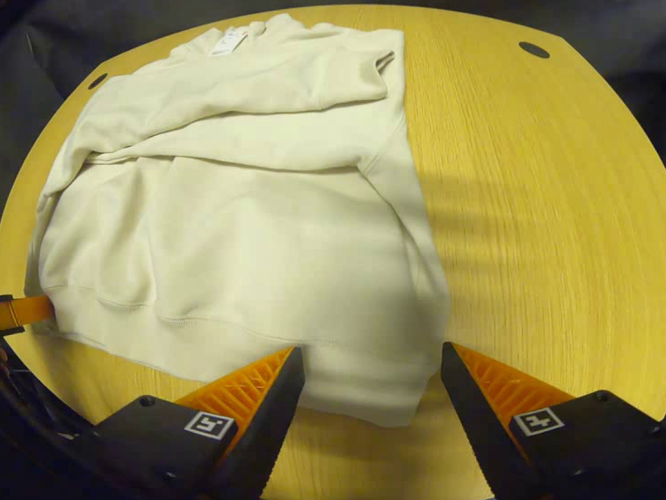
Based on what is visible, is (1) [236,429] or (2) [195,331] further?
(2) [195,331]

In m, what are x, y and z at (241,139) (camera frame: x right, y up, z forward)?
(-0.078, 0.099, 0.215)

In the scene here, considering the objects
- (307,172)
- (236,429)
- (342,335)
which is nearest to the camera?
(236,429)

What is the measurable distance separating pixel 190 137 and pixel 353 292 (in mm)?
204

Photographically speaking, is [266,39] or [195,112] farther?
[266,39]

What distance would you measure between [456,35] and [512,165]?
29.1cm

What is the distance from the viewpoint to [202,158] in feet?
0.697

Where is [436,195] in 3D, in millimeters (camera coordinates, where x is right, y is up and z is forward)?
(75, 45, 199)

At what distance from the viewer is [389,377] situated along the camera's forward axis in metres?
0.153

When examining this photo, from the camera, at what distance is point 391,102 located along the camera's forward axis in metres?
0.227

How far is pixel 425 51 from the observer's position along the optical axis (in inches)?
10.62

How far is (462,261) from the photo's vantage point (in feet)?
0.591

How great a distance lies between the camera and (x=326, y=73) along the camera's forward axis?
0.233 meters

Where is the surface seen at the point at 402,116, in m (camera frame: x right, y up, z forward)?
(0.057, 0.131, 0.222)

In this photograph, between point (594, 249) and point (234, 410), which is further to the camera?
point (594, 249)

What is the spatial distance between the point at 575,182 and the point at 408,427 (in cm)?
26.7

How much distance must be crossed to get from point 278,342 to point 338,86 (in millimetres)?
240

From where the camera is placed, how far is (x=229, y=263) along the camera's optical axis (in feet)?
0.584

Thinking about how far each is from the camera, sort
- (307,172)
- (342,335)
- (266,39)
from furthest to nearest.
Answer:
(266,39), (307,172), (342,335)

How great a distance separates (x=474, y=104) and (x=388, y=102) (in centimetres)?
9.2

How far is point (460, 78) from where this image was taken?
247mm

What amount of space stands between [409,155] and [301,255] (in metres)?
0.120

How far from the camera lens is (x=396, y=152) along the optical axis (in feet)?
0.683
